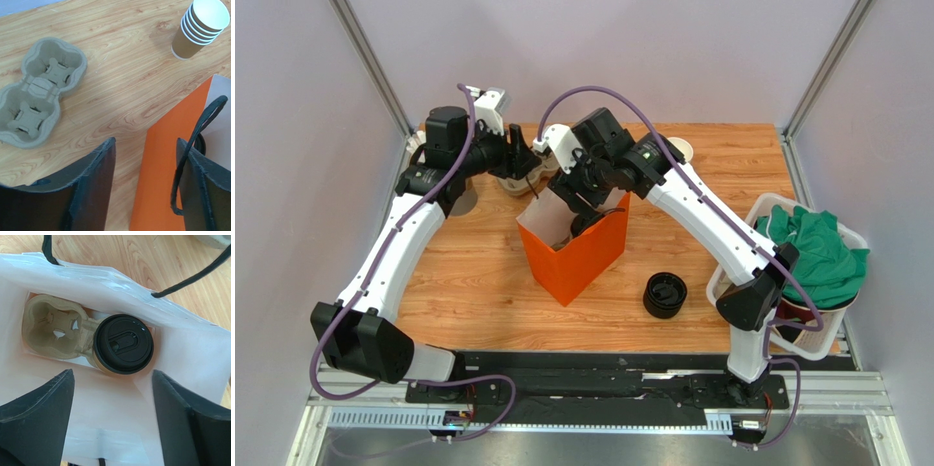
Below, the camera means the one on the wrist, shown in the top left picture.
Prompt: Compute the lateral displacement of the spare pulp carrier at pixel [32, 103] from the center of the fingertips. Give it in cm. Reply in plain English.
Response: 21.3 centimeters to the left.

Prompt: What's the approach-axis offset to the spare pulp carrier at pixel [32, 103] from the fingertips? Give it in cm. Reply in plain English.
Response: That'd be 18.3 centimeters.

